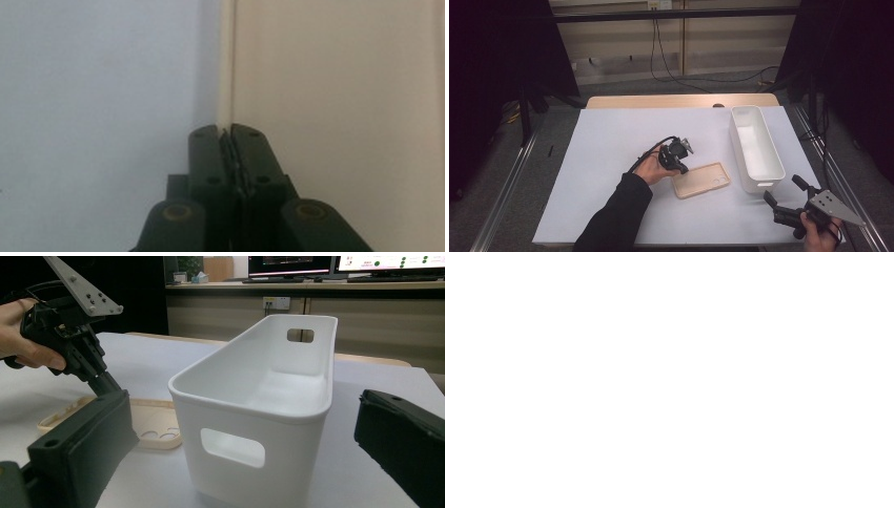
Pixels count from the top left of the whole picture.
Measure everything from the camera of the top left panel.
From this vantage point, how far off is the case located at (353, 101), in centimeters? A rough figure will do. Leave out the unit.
11
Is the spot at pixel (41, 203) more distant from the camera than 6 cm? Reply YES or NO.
YES.
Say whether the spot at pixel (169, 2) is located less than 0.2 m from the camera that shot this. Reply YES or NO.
YES.
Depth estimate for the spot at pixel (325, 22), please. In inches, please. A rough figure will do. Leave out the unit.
5
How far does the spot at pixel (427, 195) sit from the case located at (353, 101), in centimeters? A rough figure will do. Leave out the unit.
3
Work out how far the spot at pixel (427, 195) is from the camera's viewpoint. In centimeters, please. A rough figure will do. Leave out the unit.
11
